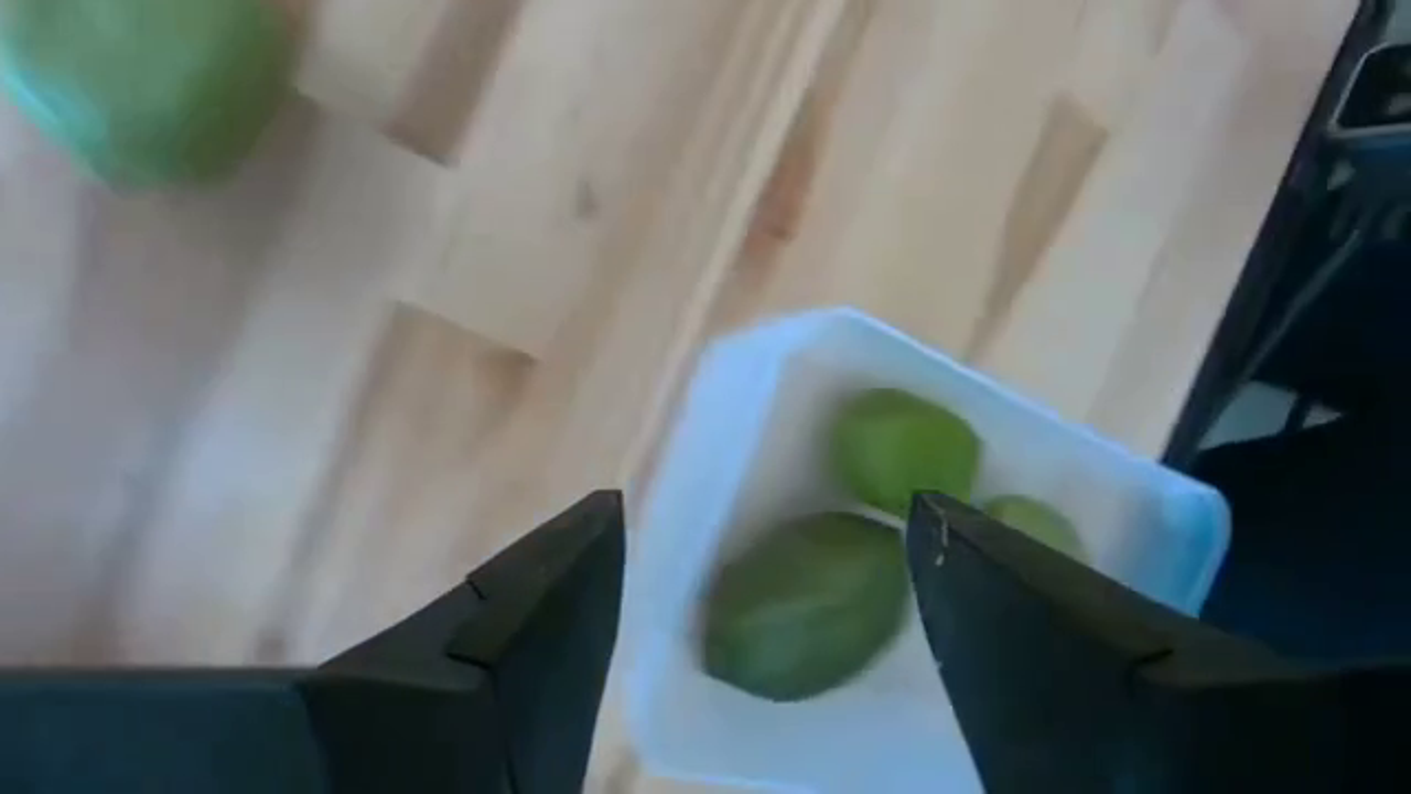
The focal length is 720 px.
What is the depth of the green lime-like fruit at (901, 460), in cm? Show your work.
Physical span ~ 3.7 cm
Opposite edges: (880, 509), (927, 402)
Span in pixels = sqrt((927 - 880)**2 + (509 - 402)**2) = 117 px
Depth = focal length * physical span / span in pixels = 720 * 3.7 / 117 = 22.8 cm
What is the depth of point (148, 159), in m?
0.155
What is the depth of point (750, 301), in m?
0.242
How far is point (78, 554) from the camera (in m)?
0.185
